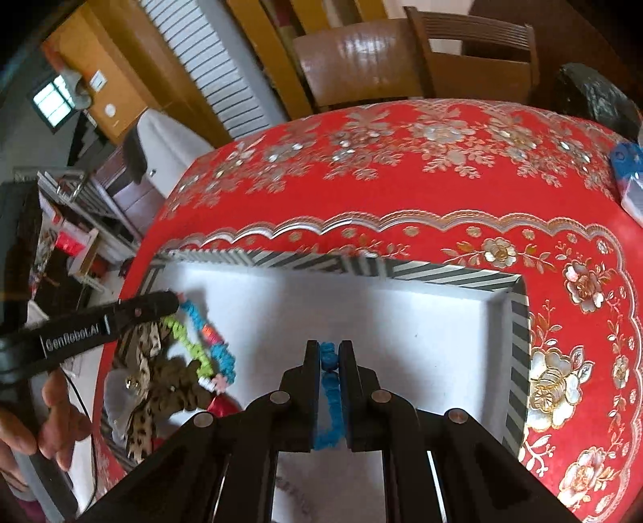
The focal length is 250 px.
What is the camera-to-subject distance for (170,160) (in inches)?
22.20

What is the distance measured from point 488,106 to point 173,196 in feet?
1.832

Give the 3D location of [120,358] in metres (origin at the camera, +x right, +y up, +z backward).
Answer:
(-0.217, -0.077, -0.189)

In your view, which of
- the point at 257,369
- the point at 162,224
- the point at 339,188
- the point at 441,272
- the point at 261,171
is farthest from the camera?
the point at 162,224

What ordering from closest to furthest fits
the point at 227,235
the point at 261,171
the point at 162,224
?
the point at 227,235 < the point at 261,171 < the point at 162,224

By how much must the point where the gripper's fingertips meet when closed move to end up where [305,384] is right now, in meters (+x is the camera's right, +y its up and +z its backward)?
(-0.008, 0.000, 0.043)

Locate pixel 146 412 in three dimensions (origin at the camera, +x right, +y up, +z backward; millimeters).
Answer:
(-148, -105, -147)

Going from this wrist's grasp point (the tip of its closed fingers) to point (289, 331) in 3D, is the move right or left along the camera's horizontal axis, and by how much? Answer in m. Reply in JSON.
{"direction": "left", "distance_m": 0.026}

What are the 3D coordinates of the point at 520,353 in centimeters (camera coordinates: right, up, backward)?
(10.0, -3.4, -9.3)

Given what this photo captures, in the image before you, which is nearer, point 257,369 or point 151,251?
point 257,369

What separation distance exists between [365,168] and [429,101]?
0.661ft

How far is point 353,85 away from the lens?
22.21 inches

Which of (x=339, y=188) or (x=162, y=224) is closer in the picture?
(x=339, y=188)

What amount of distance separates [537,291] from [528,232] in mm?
53

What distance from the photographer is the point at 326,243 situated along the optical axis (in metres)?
0.203

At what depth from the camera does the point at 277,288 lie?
0.191m

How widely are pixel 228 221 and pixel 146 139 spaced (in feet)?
1.935

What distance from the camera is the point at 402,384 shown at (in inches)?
5.24

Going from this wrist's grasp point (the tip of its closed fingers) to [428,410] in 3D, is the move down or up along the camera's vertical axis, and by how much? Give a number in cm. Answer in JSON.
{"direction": "down", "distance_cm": 3.5}

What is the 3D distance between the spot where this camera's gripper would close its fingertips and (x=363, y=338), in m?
0.034

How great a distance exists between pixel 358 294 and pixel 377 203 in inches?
3.55

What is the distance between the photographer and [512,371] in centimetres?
9.7

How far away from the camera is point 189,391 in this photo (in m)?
0.160

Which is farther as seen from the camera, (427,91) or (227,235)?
(427,91)

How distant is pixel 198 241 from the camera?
0.885ft

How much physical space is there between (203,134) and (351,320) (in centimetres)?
99.0

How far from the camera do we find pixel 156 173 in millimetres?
593
